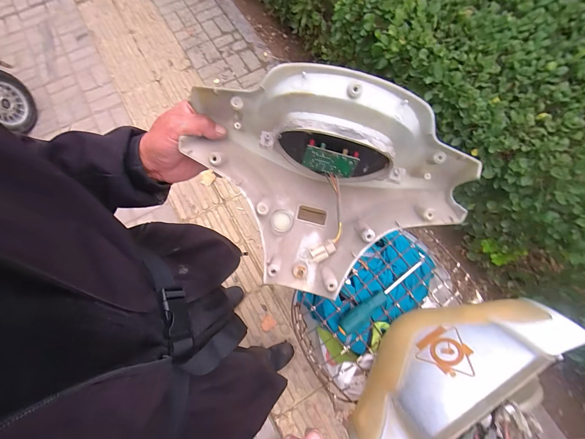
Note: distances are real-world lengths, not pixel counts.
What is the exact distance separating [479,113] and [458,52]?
0.284m

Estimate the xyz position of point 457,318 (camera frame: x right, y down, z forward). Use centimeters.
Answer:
(24.6, 14.8, 39.9)

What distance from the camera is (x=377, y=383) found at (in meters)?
0.398

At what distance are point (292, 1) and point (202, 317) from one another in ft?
6.225

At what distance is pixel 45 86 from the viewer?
182.3cm

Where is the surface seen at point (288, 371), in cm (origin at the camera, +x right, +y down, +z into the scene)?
(-1.9, 69.7, 122.5)

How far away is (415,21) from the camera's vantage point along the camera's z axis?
103.0 centimetres

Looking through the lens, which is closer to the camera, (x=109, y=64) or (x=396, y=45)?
(x=396, y=45)

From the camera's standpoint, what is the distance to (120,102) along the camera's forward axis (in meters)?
1.852

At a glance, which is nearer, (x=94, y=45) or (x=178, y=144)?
(x=178, y=144)

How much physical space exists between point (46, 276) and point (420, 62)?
1.189 meters

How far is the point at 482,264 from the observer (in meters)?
1.310

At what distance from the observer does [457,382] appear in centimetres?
32.6

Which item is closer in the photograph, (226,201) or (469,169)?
(469,169)

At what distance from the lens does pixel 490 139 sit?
88.1cm

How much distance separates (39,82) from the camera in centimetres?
183.6

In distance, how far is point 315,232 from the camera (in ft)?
1.190

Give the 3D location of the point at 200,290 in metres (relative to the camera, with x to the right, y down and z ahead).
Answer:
(-0.134, 0.103, 0.388)

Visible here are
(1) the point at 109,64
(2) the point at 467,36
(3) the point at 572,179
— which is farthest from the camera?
(1) the point at 109,64

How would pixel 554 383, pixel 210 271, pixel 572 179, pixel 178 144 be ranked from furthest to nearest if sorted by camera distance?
pixel 554 383 → pixel 572 179 → pixel 210 271 → pixel 178 144

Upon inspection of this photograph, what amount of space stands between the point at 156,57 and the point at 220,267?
7.025 ft

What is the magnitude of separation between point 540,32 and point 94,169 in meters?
1.480

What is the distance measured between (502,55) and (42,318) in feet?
4.511
